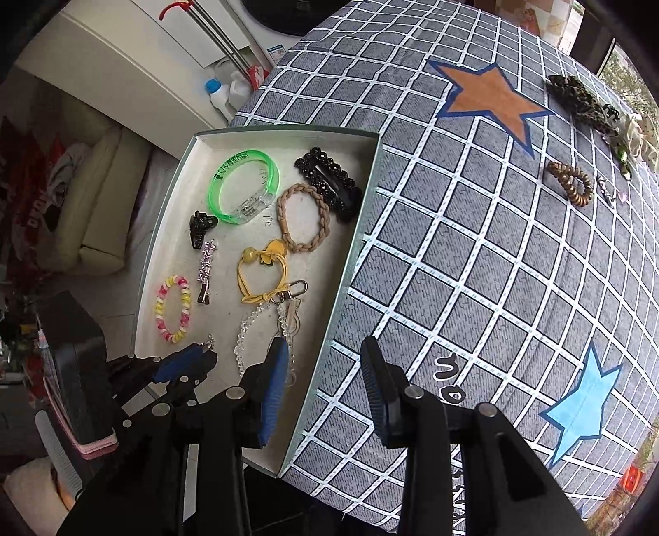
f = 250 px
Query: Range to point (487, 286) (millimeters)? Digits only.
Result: 170
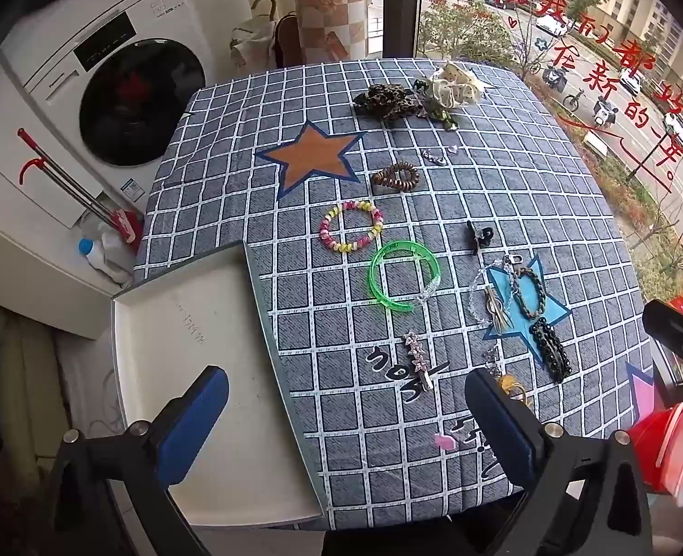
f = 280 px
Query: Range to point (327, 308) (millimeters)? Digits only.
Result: 294
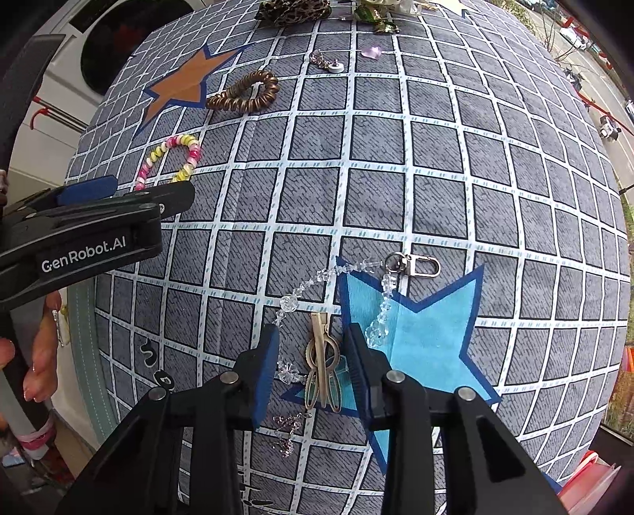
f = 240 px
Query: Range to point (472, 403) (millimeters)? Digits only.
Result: 57
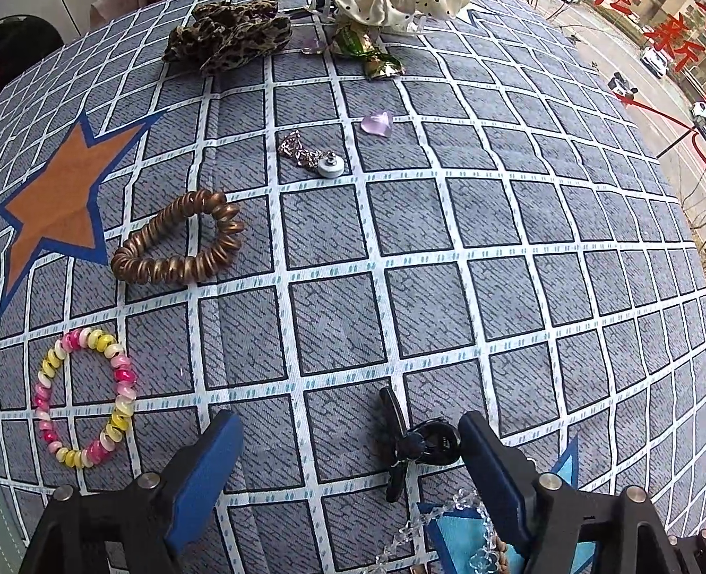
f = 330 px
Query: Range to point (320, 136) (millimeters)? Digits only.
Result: 156
